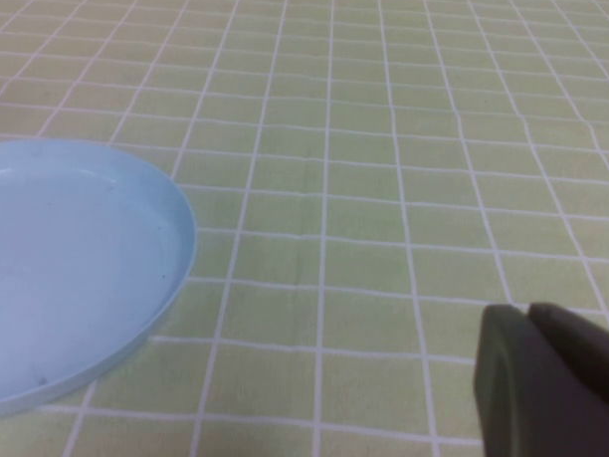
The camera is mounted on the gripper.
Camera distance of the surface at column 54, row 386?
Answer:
10 in.
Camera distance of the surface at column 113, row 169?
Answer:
15 in.
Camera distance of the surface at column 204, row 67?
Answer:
20 in.
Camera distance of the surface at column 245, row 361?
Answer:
11 in.
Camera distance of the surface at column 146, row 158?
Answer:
16 in.
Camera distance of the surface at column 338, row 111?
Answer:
18 in.
